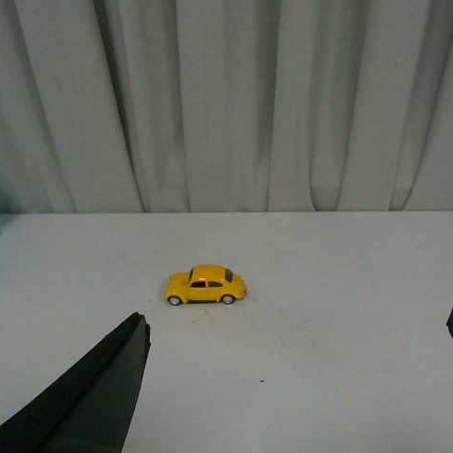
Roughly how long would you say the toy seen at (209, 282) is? End to end, the toy seen at (209, 282) spans about 94 millimeters.
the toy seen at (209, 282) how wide From the image, the width of the toy seen at (209, 282) is estimated at 45 millimeters.
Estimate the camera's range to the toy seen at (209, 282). The toy seen at (209, 282) is at a depth of 450 millimeters.
